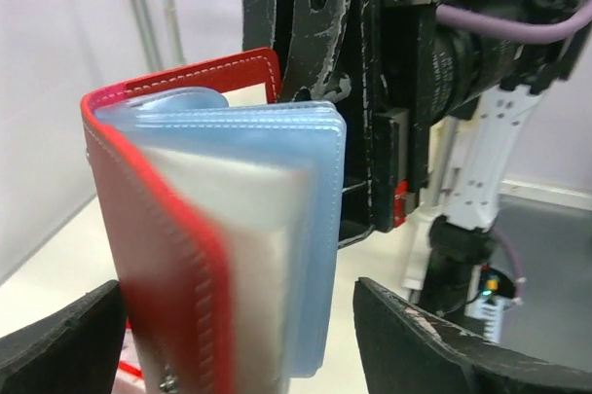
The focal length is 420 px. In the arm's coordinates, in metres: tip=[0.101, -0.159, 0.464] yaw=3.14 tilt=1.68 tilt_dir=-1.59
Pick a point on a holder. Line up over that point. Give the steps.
Holder: pixel (214, 195)
Going straight down, the gripper lands at: (238, 287)
Offset right in the picture ≈ 0.005 m (as if seen from straight overhead; perspective puts the point's pixel left of the landing spot)
Offset up in the picture ≈ -0.029 m (as if seen from straight overhead; perspective puts the point's pixel above the landing spot)
Picture right, in the arm's axes = (cos(yaw), sin(yaw)) = (cos(3.14), sin(3.14)) = (-1.000, 0.002)
Picture up, in the arm's axes = (-sin(yaw), cos(yaw)) = (-0.002, -1.000)
Move = offset right · picture right + offset up · picture up = 0.005 · (-1.000, 0.002) + (-0.029) · (-0.002, -1.000) = (-0.005, 0.029) m
Target = tip + move = (0.101, -0.159) + (-0.005, 0.029) = (0.096, -0.130) m
Distance to move = √((-0.005)² + 0.029²) = 0.029 m
Lined up to begin with (within 0.02 m)? 0.029 ≥ 0.02, so no
